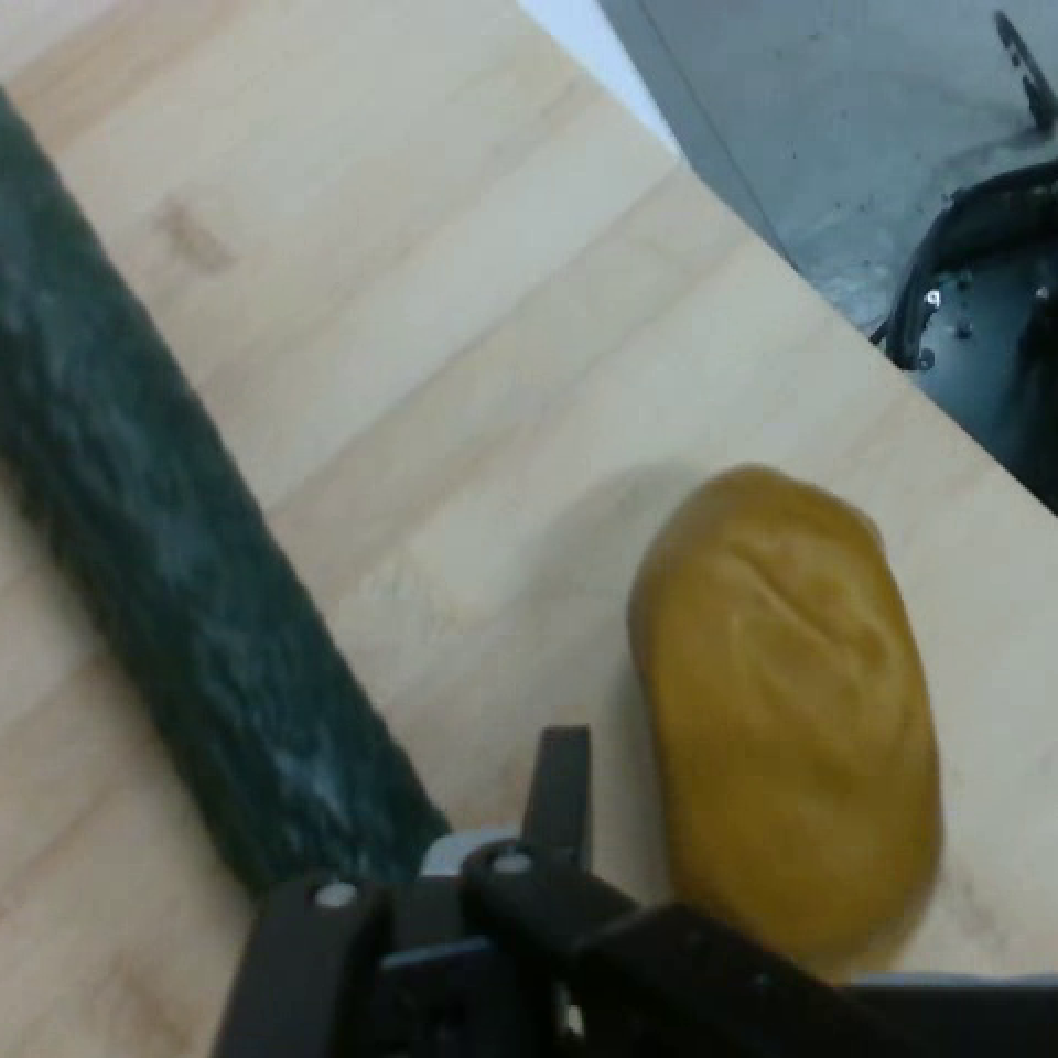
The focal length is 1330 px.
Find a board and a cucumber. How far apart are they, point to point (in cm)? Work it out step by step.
Board: pixel (435, 287), depth ≈ 29.4 cm
Cucumber: pixel (150, 574), depth ≈ 23.9 cm
Offset in the image plane ≈ 7.4 cm
Depth offset = 29.4 - 23.9 = 5.5 cm
Total distance = √(offset in the image plane² + depth offset²) = √(7.4² + 5.5²) = 9.2 cm
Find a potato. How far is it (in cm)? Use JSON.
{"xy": [787, 684], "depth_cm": 21.9}
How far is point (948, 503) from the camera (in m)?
0.29
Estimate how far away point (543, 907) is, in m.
0.12
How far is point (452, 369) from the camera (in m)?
0.29
